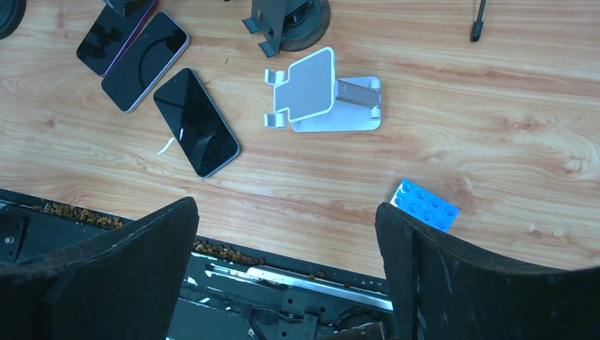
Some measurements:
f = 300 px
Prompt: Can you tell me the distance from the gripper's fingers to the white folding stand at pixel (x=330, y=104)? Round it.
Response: 0.16 meters

